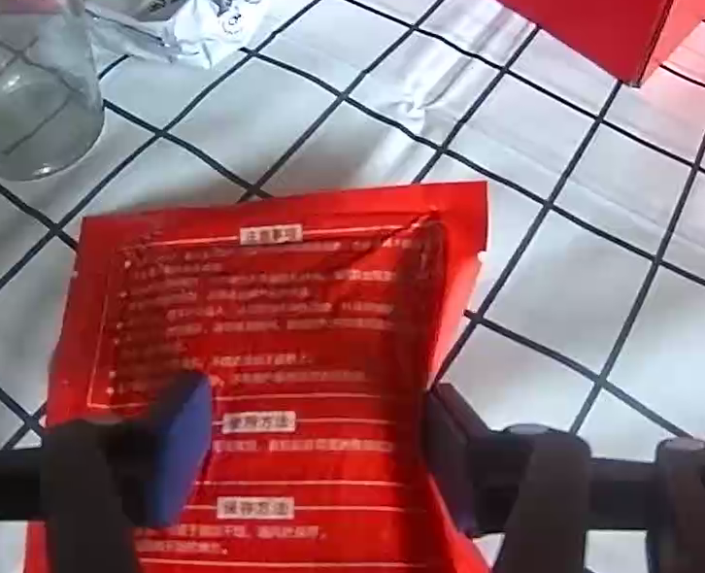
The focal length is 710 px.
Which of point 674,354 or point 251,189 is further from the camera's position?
point 251,189

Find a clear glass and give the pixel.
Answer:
(1, 40)

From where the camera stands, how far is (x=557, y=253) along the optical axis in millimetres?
205

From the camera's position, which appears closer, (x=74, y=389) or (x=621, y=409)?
(x=74, y=389)

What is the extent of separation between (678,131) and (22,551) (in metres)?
0.24

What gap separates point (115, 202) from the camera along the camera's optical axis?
0.678ft

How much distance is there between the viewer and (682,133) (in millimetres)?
234

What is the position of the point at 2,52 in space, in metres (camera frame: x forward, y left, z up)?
(0.166, 0.091, 0.060)

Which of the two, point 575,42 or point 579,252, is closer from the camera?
point 579,252

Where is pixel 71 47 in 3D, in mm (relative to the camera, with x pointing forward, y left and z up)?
(184, 79, 66)

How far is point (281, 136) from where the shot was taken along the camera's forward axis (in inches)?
8.77

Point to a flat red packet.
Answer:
(278, 370)

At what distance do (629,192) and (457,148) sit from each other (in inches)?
2.27

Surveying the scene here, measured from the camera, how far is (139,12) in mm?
228

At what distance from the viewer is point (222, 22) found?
0.22 metres

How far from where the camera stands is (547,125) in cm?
23.1

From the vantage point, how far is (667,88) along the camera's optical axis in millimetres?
246

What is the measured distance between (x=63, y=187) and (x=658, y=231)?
0.605 feet
